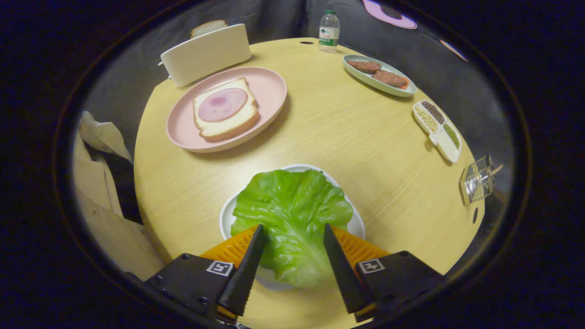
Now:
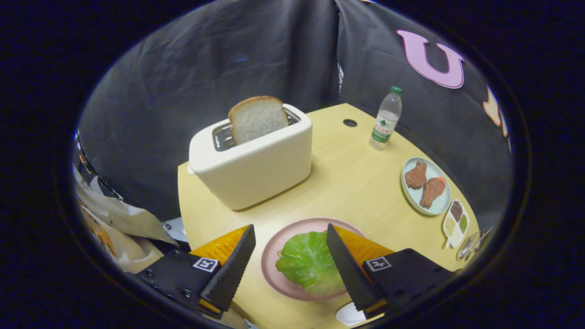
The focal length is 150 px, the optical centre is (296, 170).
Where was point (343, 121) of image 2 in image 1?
[301, 42]
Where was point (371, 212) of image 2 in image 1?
[299, 77]
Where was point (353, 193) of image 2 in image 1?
[284, 68]
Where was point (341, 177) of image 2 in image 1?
[277, 61]
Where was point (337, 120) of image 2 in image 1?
[296, 42]
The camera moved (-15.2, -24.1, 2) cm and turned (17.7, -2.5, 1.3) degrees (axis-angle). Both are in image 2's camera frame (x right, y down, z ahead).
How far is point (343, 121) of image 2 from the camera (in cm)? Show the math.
Match in image 1: (301, 42)
Lens distortion: too large to triangulate
Estimated depth ≈ 52.9 cm
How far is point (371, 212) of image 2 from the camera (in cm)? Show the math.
Match in image 1: (299, 77)
Lens distortion: too large to triangulate
Estimated depth ≈ 29.1 cm
